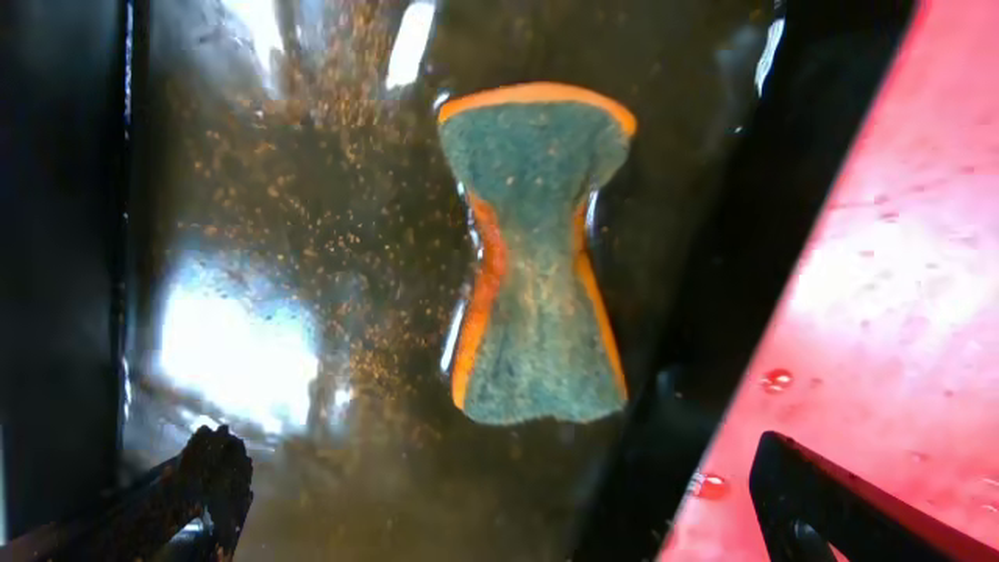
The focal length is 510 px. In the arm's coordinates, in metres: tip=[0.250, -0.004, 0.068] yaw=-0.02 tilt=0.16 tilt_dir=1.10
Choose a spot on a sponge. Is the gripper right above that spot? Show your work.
Sponge: pixel (536, 256)
Spot straight below the gripper: (483, 342)
Offset right in the image ≈ 0.014 m
Offset up in the image ≈ 0.025 m
Image right, in the arm's axes = (cos(yaw), sin(yaw)) = (cos(-0.02), sin(-0.02)) = (1.000, -0.020)
Image up, in the arm's axes = (-sin(yaw), cos(yaw)) = (0.020, 1.000)
Move = offset right × image right + offset up × image up = 0.014 × (1.000, -0.020) + 0.025 × (0.020, 1.000) = (0.015, 0.025) m
Goal = tip + move = (0.250, -0.004) + (0.015, 0.025) = (0.265, 0.021) m
Length of the move = √(0.015² + 0.025²) = 0.029 m
Lined up (within 0.02 m)? 0.029 ≥ 0.02, so no
